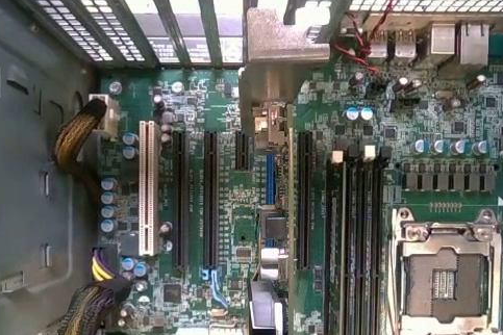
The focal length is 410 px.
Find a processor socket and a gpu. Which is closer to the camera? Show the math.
Processor socket: pixel (442, 284), depth: about 27.4 cm
Gpu: pixel (267, 315), depth: about 14.4 cm
Comparison: 14.4 < 27.4
Closer: gpu
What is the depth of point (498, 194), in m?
0.273
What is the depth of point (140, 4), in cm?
18.9
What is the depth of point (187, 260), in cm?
27.1
